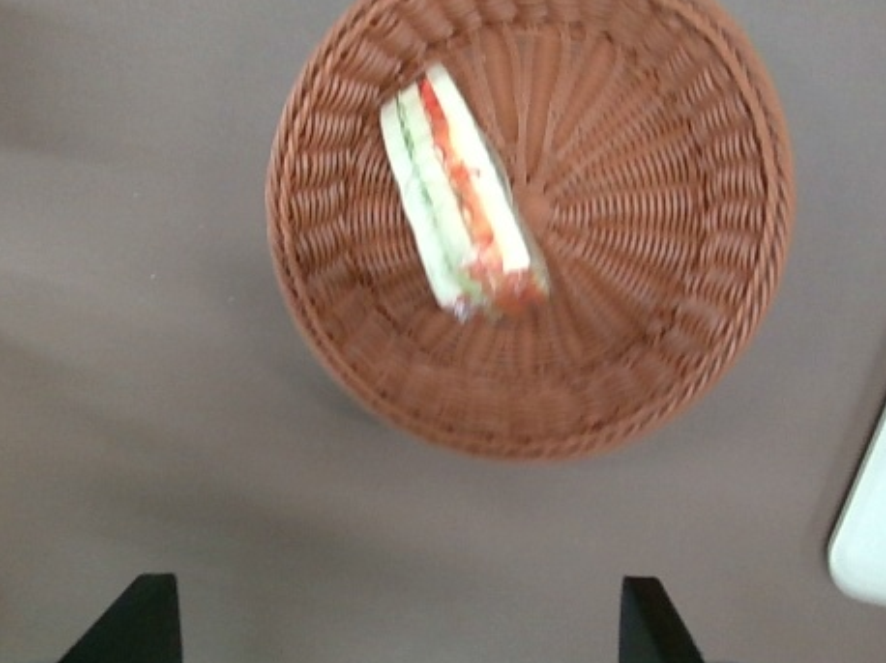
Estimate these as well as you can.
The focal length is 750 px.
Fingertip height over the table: 33.6cm
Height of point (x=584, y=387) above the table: 2.5cm
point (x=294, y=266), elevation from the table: 5.6cm
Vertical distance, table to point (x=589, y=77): 1.5cm
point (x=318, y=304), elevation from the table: 4.7cm
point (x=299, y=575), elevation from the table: 0.0cm
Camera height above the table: 47.9cm
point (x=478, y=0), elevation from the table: 3.2cm
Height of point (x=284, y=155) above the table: 5.4cm
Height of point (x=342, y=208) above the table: 1.6cm
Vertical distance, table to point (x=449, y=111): 6.0cm
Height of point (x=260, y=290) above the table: 0.0cm
